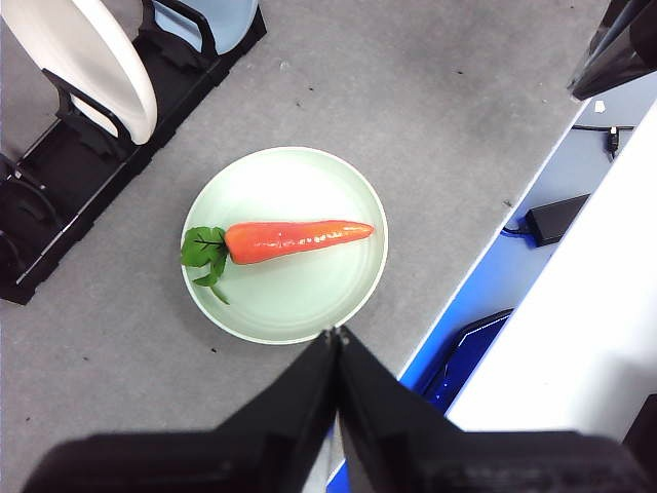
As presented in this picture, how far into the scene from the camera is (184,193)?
1.635 feet

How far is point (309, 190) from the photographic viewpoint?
1.569ft

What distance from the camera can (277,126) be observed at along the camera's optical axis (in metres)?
0.514

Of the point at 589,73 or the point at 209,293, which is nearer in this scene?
the point at 589,73

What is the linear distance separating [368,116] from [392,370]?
0.269m

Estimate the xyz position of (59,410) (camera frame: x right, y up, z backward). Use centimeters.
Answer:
(-25.7, -15.1, -43.4)

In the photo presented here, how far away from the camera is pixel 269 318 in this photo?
0.440 m

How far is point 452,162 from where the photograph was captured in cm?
48.1

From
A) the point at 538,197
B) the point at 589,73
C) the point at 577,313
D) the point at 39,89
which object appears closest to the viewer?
the point at 589,73

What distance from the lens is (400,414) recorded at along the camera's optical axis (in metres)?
0.083

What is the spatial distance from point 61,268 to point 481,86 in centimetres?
48.2

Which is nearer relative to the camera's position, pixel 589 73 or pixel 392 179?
pixel 589 73

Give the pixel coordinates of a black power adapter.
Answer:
[553,217]

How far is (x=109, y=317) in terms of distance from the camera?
1.510ft

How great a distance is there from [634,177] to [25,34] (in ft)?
1.965

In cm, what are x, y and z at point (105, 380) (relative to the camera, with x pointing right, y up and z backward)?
(-21.7, -12.5, -44.0)

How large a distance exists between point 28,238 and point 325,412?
486 millimetres

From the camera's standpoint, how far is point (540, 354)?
0.367 m
